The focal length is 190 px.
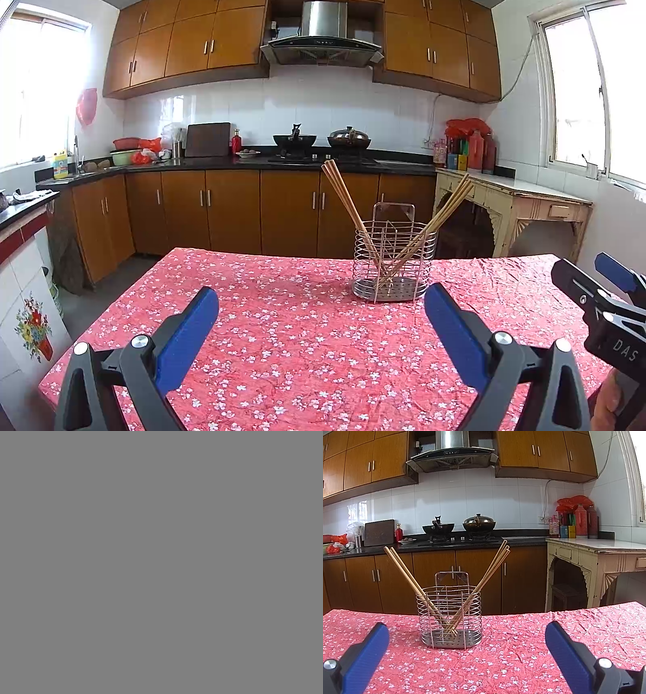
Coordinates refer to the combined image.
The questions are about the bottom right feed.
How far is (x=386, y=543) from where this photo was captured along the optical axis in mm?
1889

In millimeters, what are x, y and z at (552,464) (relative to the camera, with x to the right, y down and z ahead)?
(672, -939, 1577)

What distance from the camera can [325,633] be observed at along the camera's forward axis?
0.372 metres

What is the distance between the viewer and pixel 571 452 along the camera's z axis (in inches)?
61.31

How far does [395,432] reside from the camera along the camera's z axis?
1.439 metres

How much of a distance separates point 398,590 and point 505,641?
1.369 metres

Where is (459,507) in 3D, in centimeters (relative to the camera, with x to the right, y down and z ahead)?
(-25.6, -58.8, 195.8)

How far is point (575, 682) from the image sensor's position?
69 mm

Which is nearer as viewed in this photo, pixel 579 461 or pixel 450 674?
pixel 450 674

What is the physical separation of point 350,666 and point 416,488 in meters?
2.150

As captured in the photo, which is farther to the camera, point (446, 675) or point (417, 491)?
point (417, 491)

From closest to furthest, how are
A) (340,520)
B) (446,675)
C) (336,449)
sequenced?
(446,675) < (336,449) < (340,520)

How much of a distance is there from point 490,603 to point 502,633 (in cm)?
115.0

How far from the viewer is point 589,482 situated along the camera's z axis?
5.964ft

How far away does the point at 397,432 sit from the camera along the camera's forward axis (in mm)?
1441

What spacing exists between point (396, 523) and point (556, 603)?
1818 mm

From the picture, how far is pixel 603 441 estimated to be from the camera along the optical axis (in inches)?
52.38
